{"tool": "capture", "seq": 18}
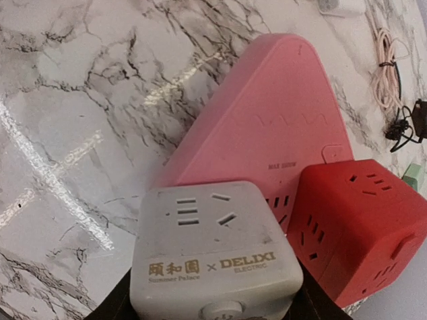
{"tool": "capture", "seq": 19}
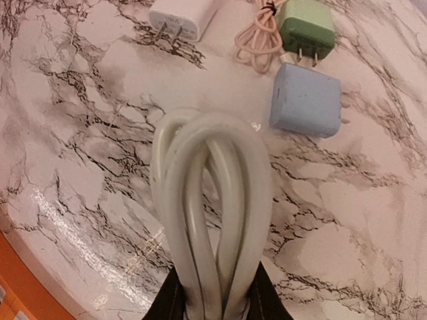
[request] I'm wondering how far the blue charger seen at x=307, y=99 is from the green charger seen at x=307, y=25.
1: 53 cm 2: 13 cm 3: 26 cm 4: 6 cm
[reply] 4: 6 cm
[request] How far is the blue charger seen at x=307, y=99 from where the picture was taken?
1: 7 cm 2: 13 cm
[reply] 2: 13 cm
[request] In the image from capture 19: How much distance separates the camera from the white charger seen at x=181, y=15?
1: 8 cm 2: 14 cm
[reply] 2: 14 cm
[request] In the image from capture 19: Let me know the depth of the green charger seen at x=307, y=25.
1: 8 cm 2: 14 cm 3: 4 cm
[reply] 2: 14 cm
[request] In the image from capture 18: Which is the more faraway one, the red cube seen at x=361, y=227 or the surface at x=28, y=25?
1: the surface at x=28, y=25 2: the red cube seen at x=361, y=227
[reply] 1: the surface at x=28, y=25
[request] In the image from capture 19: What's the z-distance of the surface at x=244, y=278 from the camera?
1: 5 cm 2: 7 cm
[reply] 2: 7 cm
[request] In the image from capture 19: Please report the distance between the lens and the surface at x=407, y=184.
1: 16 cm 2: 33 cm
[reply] 1: 16 cm
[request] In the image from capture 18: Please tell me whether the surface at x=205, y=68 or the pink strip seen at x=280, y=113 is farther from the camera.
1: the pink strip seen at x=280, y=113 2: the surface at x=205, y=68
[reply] 2: the surface at x=205, y=68
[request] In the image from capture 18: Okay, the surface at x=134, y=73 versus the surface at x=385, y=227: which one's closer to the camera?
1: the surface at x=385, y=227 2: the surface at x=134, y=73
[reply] 1: the surface at x=385, y=227
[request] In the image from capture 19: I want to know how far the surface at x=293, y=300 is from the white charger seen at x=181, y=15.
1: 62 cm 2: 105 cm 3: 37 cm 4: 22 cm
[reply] 4: 22 cm
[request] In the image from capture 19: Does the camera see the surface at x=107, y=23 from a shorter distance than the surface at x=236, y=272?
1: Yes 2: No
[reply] 2: No
